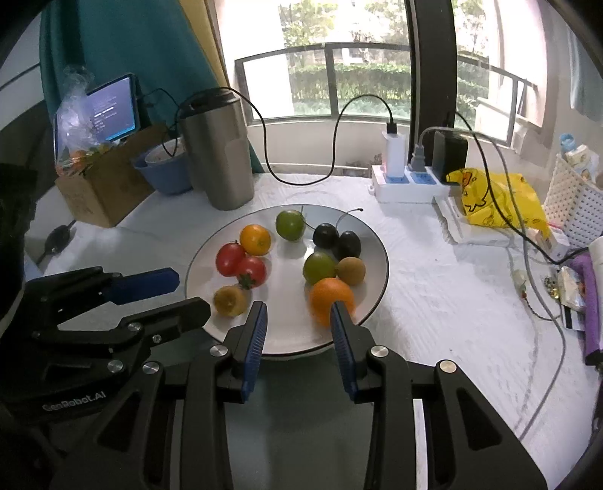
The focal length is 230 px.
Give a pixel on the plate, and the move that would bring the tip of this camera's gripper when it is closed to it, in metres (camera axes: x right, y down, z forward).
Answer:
(377, 298), offset (0.054, 0.000, 0.023)

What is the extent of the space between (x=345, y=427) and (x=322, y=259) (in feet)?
0.430

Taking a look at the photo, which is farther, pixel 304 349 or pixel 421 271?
pixel 421 271

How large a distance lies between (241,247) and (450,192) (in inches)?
10.88

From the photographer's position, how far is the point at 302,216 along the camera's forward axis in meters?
0.244

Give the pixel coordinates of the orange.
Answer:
[332, 298]

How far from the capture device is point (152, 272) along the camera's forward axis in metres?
0.142

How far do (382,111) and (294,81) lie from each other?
743mm

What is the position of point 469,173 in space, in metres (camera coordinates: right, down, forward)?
(0.206, -0.087, 0.212)

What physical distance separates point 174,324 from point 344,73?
6.203 feet

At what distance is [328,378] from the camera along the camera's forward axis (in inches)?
5.65

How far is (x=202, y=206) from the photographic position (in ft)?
1.150

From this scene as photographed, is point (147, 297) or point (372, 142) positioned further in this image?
point (372, 142)

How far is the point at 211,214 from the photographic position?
1.075 ft

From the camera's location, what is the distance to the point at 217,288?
0.678ft

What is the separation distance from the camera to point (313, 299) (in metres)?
0.161

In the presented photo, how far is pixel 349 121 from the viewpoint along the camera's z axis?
1.544 m

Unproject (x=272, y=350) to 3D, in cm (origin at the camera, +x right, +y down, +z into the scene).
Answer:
(-1.7, 6.7, 13.8)

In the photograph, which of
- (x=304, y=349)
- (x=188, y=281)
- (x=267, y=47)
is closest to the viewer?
(x=304, y=349)
